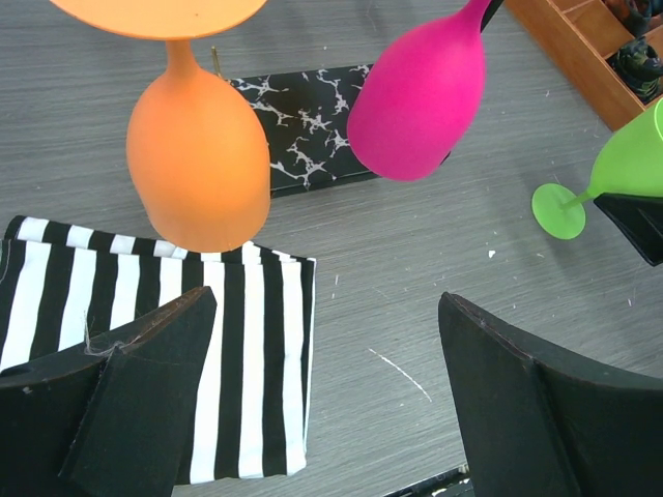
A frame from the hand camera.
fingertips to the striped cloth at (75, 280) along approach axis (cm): 11.9
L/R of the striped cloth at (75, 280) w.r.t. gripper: left
